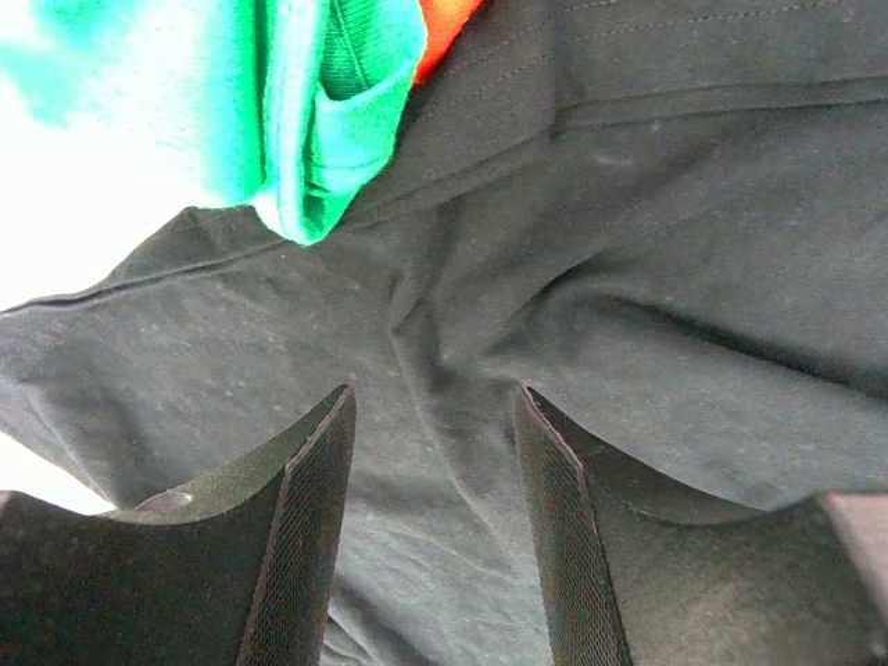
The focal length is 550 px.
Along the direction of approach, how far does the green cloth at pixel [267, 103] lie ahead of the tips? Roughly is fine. 3 centimetres
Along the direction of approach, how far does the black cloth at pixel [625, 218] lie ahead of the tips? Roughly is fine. 3 centimetres
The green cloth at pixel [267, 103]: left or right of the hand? left
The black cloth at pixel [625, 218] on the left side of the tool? nope
